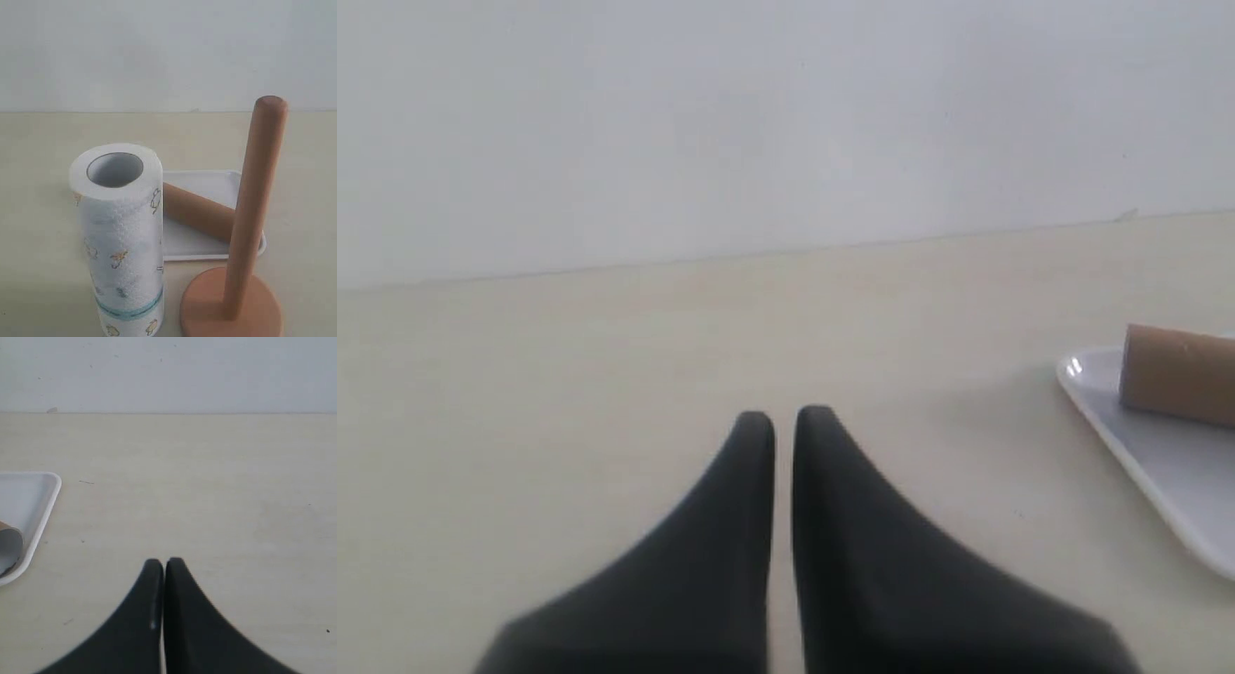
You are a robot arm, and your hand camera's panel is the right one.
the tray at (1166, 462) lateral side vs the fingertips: Right.
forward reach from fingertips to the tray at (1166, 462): 0.23m.
